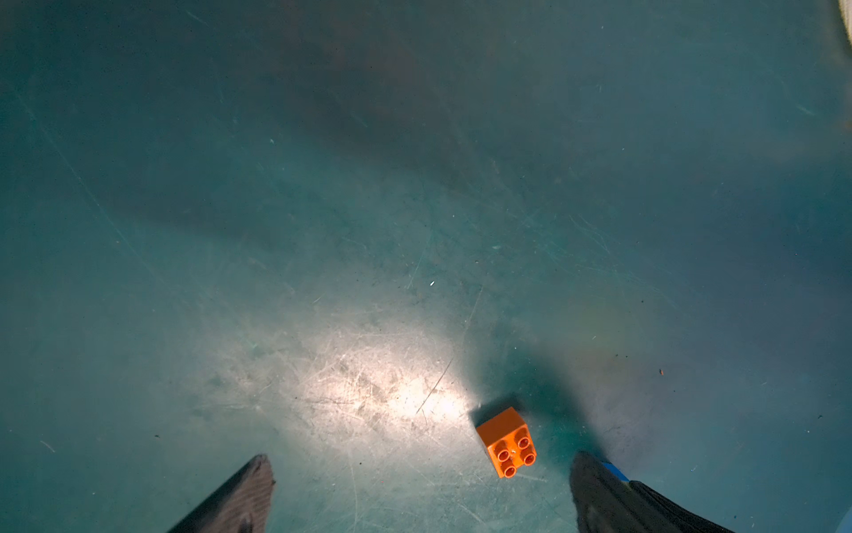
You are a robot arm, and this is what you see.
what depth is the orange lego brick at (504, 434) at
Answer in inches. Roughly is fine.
8 in or so.
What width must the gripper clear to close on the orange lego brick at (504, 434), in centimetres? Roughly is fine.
3 cm
